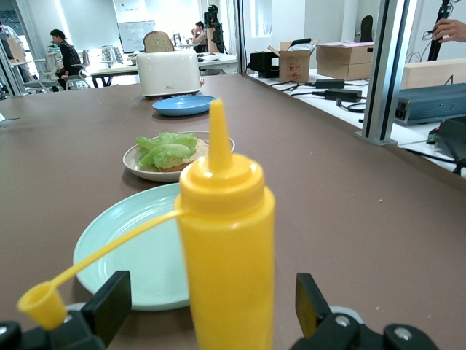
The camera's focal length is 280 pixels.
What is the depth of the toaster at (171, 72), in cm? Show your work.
Actual span ≈ 22.7 cm
Edges: (139, 76), (198, 70)
Span in pixels = √((198 − 139)² + (76 − 70)²) = 59 px
Distance from the camera = focal length × actual span / span in pixels = 280 × 22.7 / 59 = 107.7 cm
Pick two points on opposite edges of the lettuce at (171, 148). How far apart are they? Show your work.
Actual span ≈ 10.2 cm
Edges: (140, 151), (195, 146)
Span in pixels = √((195 − 140)² + (151 − 146)²) = 55 px
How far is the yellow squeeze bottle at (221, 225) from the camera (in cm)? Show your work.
Actual span ≈ 4.2 cm
Edges: (178, 225), (273, 225)
Span in pixels = 273 − 178 = 95 px
Distance from the camera = focal length × actual span / span in pixels = 280 × 4.2 / 95 = 12.4 cm
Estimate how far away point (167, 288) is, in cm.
25.0
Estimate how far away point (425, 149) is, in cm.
52.1
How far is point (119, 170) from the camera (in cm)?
50.5
